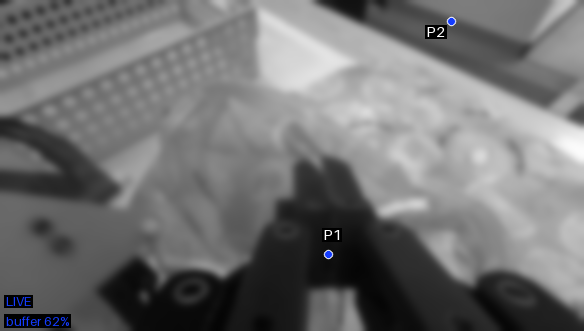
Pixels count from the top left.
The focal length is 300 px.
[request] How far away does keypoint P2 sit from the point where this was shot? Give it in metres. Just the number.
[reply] 1.494
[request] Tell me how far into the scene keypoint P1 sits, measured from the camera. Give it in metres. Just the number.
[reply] 0.082
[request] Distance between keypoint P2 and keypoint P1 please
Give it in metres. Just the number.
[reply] 1.784
